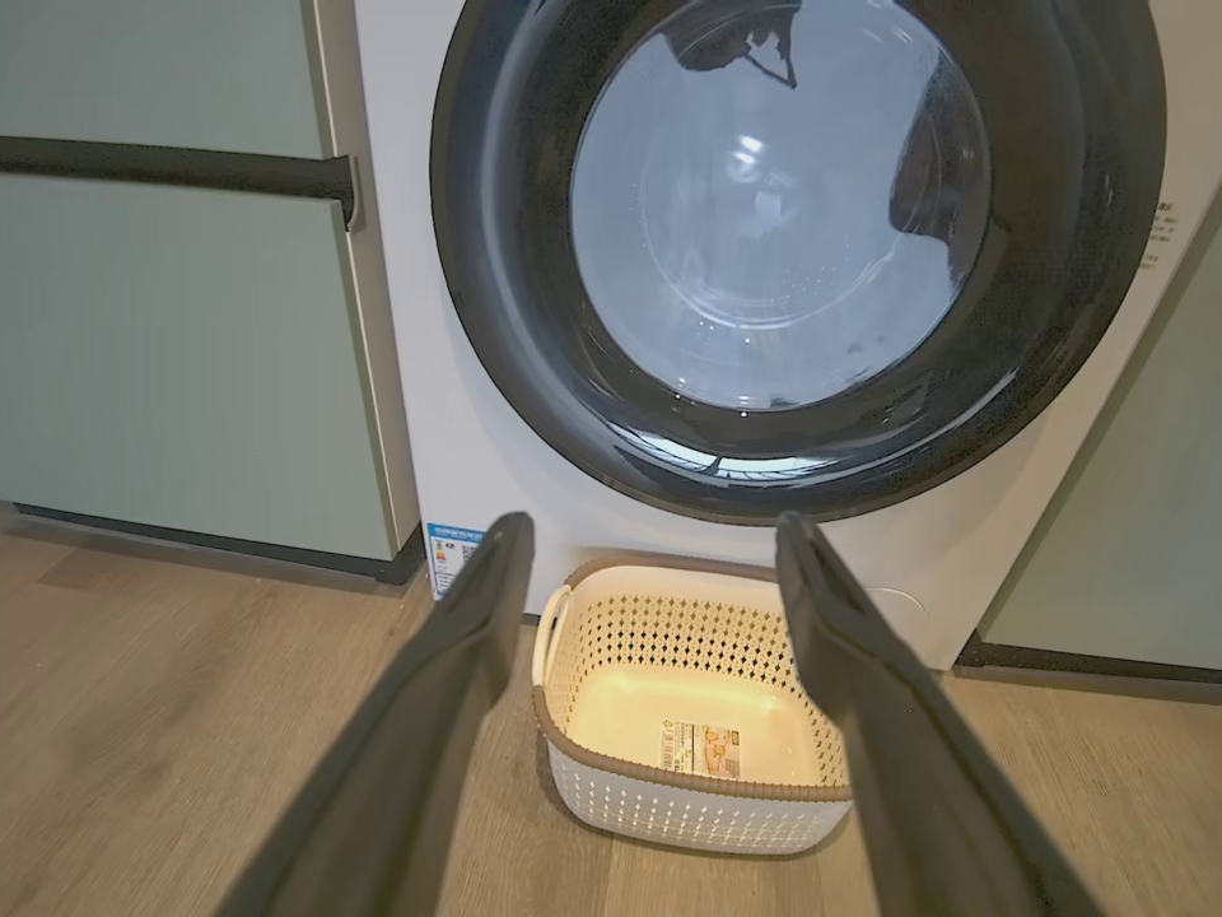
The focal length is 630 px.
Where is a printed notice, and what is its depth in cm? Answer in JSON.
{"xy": [695, 746], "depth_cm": 63.0}
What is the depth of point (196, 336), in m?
0.56
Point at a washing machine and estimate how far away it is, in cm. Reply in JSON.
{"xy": [787, 227], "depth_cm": 46.1}
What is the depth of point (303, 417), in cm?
59.7
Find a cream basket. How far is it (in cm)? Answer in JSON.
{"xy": [662, 638], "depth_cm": 68.3}
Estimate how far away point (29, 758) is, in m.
0.58
